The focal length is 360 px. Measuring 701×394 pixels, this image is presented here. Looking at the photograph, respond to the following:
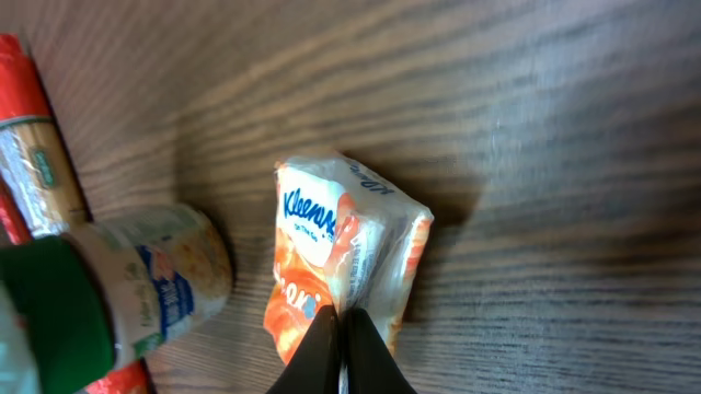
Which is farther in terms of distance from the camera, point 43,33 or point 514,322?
point 43,33

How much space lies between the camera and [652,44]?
77mm

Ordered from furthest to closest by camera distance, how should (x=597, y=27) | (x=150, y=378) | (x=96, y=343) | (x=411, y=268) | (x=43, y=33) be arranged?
(x=150, y=378) → (x=43, y=33) → (x=96, y=343) → (x=411, y=268) → (x=597, y=27)

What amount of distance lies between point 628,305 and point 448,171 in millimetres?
58

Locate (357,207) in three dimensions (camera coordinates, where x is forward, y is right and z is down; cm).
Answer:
(9.7, 0.3, 0.3)

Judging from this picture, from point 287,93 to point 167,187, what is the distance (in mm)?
111

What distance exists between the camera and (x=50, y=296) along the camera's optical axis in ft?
0.404

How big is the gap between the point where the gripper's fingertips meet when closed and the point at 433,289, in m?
0.040

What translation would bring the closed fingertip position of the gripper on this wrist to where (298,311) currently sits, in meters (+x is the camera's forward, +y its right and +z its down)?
(0.024, -0.016, 0.004)

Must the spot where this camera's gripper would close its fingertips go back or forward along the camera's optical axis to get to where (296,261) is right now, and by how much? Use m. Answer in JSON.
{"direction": "forward", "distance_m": 0.024}

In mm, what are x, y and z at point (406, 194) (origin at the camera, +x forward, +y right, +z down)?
(119, 20, 0)

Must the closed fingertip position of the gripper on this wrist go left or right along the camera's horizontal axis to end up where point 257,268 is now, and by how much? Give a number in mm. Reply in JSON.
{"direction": "left", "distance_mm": 44}

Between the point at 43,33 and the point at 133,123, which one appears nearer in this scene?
the point at 133,123

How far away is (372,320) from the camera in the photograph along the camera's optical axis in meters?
0.102

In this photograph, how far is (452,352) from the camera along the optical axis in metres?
0.123

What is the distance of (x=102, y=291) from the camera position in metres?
0.135

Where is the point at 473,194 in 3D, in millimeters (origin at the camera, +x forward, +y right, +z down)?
(106, 38, 0)

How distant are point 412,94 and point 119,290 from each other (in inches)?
5.24

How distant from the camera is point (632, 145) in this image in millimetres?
83

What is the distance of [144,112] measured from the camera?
0.201m

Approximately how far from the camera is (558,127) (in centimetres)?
9.0

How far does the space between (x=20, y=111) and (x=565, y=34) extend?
347 mm

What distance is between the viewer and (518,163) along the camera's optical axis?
0.097m

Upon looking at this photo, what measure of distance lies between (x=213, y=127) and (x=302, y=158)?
0.072 meters

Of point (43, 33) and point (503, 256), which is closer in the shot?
point (503, 256)

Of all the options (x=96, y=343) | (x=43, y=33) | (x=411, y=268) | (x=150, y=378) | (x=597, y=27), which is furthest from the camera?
(x=150, y=378)

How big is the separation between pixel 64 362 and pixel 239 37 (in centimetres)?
13.7
